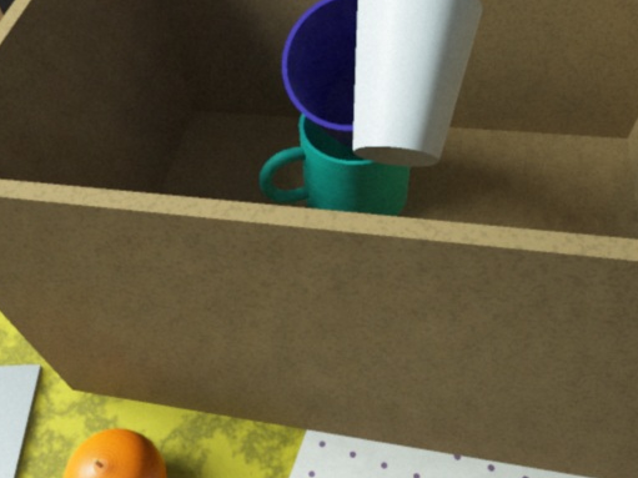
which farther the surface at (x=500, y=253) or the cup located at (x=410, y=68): the cup located at (x=410, y=68)
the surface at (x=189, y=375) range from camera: 14.5 inches
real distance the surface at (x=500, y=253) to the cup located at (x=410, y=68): 5.4 inches
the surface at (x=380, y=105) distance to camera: 13.0 inches
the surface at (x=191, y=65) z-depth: 21.8 inches
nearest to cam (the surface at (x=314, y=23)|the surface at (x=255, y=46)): the surface at (x=314, y=23)
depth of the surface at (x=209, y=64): 21.7 inches
